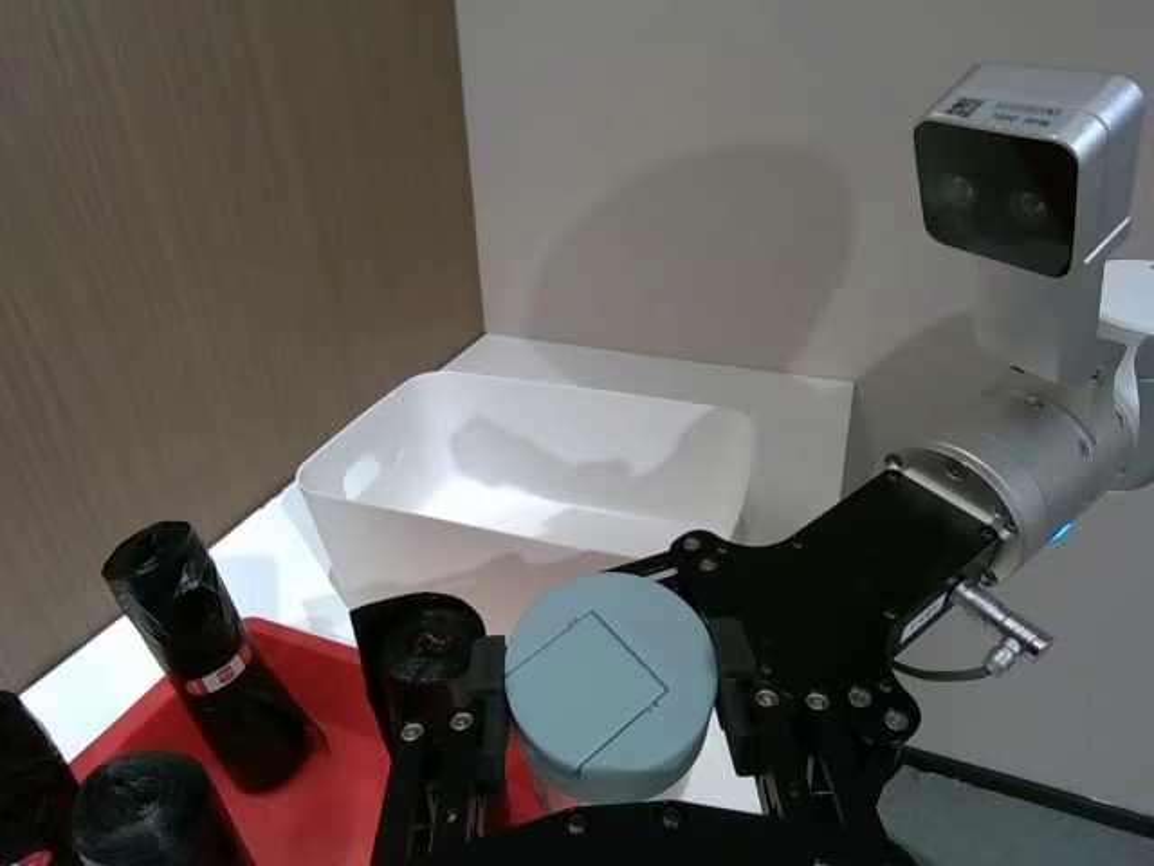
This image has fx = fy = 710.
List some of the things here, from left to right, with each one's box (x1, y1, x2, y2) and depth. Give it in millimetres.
- black plastic bag roll: [72, 752, 252, 866], 225 mm
- red tray: [72, 619, 539, 866], 388 mm
- black plastic bag roll: [103, 521, 319, 790], 330 mm
- white plastic bin: [298, 372, 754, 633], 646 mm

